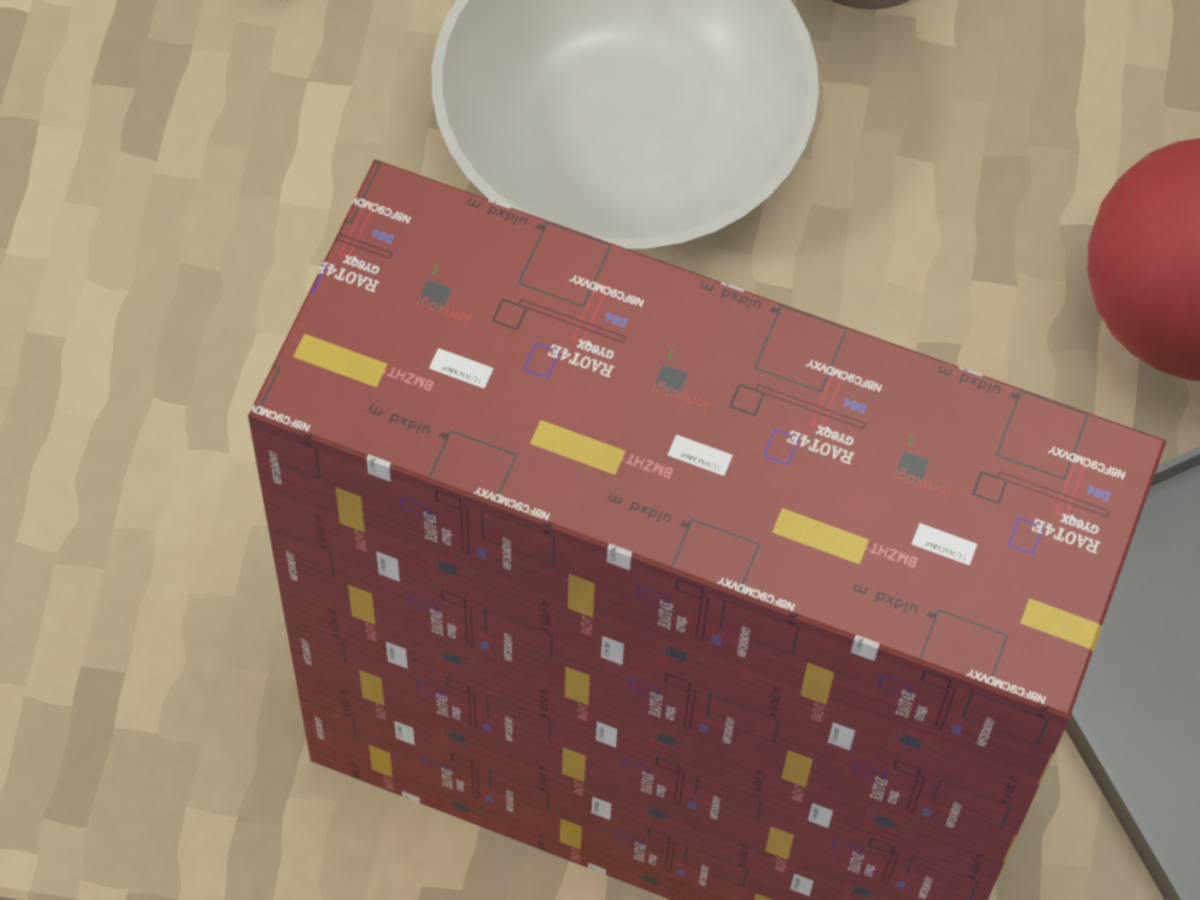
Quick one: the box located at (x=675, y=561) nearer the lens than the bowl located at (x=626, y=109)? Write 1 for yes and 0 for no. 1
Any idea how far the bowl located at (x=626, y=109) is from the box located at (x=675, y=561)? ~30.7 cm
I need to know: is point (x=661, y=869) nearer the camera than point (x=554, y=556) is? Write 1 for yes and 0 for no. 0
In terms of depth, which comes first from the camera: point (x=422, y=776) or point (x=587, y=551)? point (x=587, y=551)
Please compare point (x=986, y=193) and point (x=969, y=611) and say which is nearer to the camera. point (x=969, y=611)
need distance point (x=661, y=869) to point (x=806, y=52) ~24.2 cm
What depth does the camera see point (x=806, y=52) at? ~88.3 cm
